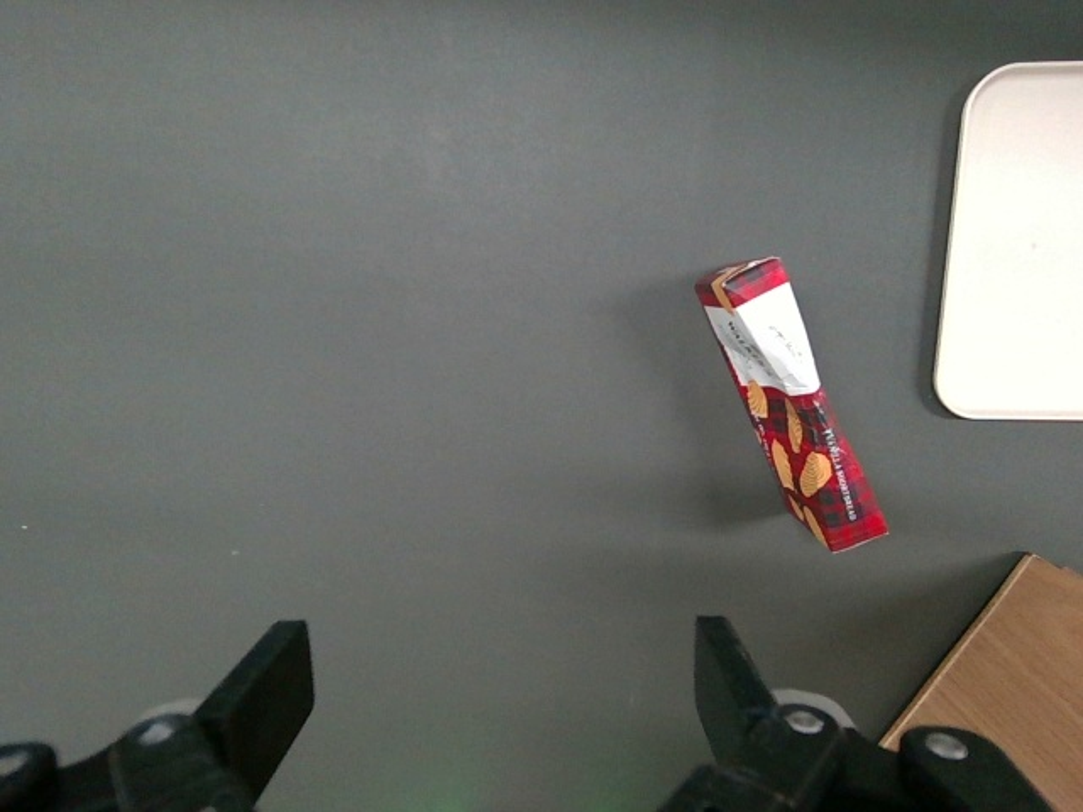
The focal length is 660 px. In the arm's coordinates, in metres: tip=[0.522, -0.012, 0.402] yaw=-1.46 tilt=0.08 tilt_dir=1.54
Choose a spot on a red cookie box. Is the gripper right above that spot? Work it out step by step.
Red cookie box: at (750, 305)
Spot straight below the gripper: (564, 403)
Gap right in the picture ≈ 0.125 m
Gap up in the picture ≈ 0.079 m
Picture right, in the arm's axes = (cos(yaw), sin(yaw)) = (cos(-1.46), sin(-1.46)) = (0.111, -0.994)
Picture up, in the arm's axes = (-sin(yaw), cos(yaw)) = (0.994, 0.111)
Move = gap right × picture right + gap up × picture up = 0.125 × (0.111, -0.994) + 0.079 × (0.994, 0.111) = (0.092, -0.115) m
Goal = tip + move = (0.522, -0.012) + (0.092, -0.115) = (0.614, -0.127) m
Distance to move = √(0.092² + (-0.115)²) = 0.147 m
Lined up (within 0.02 m)? 0.147 ≥ 0.02, so no
